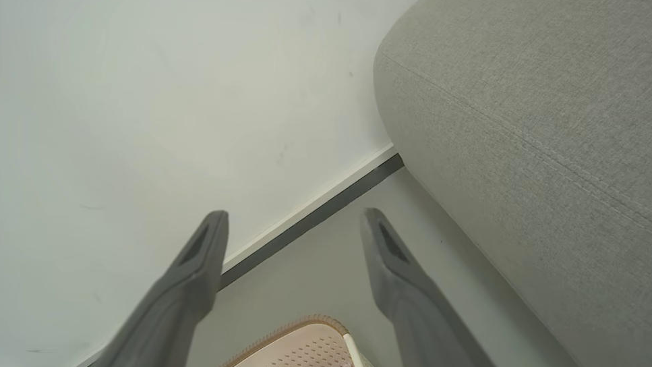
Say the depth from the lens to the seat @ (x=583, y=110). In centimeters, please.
About 22.3 centimeters.
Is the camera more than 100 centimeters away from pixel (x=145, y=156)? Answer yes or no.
No.
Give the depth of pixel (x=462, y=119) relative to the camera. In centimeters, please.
About 31.6 centimeters.
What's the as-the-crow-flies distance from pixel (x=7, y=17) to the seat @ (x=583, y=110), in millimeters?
About 688 millimeters.
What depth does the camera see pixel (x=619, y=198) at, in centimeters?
About 19.2 centimeters.
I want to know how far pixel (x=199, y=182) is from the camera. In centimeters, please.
About 64.7 centimeters.
